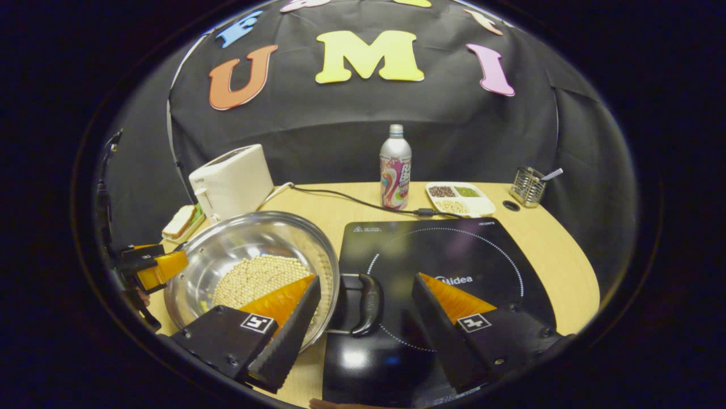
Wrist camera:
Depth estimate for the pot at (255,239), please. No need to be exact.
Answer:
260 mm
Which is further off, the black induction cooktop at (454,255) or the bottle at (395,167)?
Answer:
The bottle
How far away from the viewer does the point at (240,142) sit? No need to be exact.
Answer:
547 mm
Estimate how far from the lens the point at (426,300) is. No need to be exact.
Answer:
108 mm
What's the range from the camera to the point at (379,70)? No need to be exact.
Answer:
440 mm
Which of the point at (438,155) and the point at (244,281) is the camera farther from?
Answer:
The point at (438,155)
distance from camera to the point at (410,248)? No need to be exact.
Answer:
238 mm
